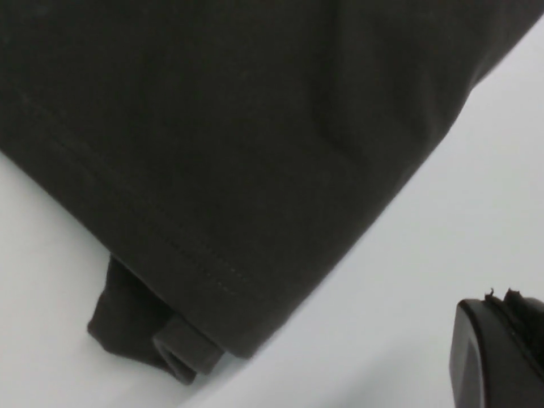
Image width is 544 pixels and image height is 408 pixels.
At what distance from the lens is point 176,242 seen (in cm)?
20.8

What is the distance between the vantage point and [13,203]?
21.5cm

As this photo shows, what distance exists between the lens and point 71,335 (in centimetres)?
21.0

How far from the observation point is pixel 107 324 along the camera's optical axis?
0.682 ft

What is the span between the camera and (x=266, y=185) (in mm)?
209

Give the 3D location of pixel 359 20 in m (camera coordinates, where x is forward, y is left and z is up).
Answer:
(0.212, -0.036, 0.076)

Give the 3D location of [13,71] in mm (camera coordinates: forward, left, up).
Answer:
(220, 106, 55)

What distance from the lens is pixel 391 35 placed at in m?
0.21

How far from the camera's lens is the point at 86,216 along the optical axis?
0.694ft

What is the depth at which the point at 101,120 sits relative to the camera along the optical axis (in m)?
0.22

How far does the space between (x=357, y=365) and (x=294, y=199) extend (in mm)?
72

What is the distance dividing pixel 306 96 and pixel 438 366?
0.12 meters

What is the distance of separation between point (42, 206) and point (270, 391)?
0.390ft

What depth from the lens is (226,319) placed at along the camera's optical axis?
200mm

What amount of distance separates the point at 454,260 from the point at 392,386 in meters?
0.06

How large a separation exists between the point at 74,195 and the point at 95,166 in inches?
0.56

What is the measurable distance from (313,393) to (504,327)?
12.3cm

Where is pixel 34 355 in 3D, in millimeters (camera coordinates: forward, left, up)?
(210, 94, -60)
